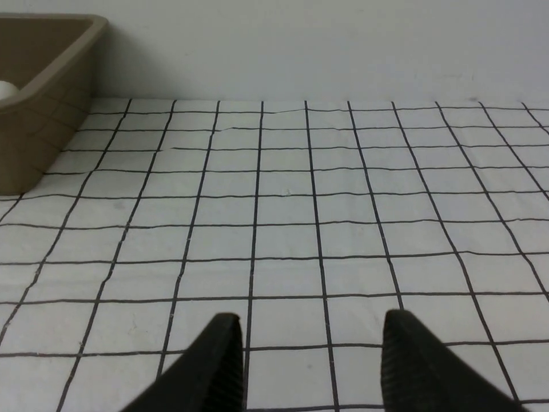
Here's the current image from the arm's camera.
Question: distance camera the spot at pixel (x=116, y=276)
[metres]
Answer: 0.361m

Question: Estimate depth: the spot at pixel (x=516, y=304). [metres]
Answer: 0.333m

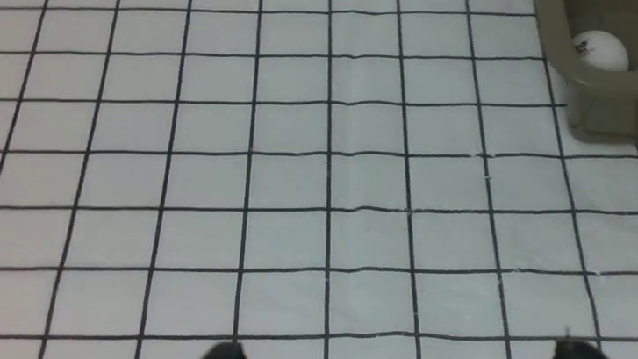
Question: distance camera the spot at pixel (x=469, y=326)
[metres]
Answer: 0.421m

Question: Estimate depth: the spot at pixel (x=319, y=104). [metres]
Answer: 0.509m

